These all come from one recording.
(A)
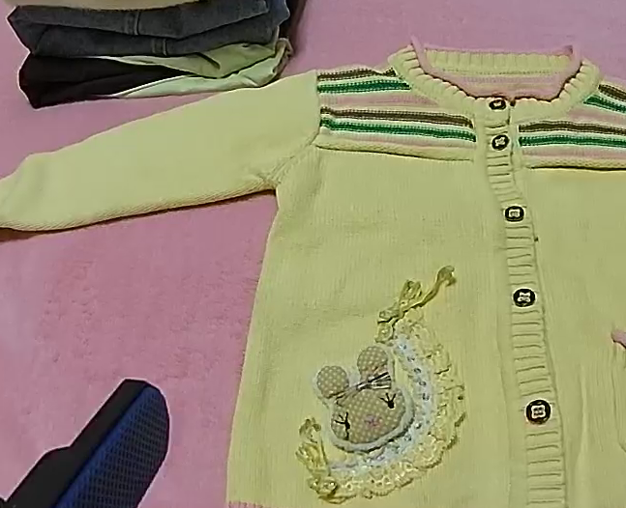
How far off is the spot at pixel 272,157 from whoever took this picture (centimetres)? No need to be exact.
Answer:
Approximately 41 cm.
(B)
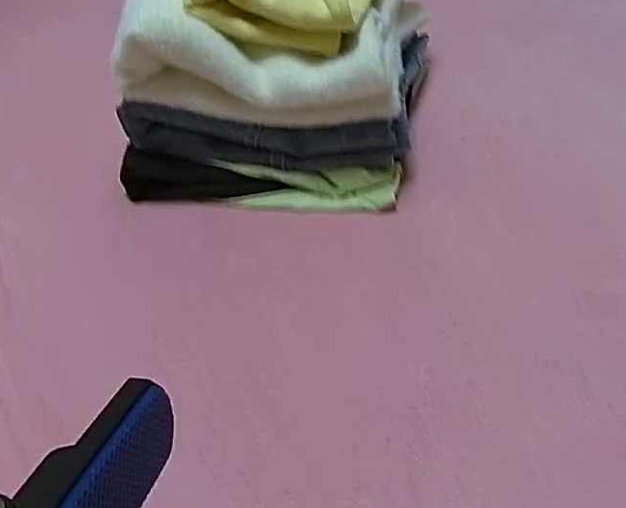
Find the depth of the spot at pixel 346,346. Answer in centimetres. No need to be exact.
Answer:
Approximately 49 cm.
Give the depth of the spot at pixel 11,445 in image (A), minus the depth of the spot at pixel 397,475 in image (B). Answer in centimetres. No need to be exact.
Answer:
-9 cm.
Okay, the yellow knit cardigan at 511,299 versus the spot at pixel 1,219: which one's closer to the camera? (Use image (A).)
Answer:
The yellow knit cardigan at 511,299.
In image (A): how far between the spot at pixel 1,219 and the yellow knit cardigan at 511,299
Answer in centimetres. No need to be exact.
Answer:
Approximately 37 cm.
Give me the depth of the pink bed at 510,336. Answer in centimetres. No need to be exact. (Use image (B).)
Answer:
Approximately 47 cm.
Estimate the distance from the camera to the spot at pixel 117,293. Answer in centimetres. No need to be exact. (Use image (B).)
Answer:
Approximately 55 cm.
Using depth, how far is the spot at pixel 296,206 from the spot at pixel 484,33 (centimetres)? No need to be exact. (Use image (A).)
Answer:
Approximately 25 cm.
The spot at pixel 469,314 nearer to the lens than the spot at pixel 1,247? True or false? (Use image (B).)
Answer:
True.
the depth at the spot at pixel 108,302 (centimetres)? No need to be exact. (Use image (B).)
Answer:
Approximately 54 cm.
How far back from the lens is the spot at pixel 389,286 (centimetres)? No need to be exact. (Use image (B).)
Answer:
Approximately 52 cm.
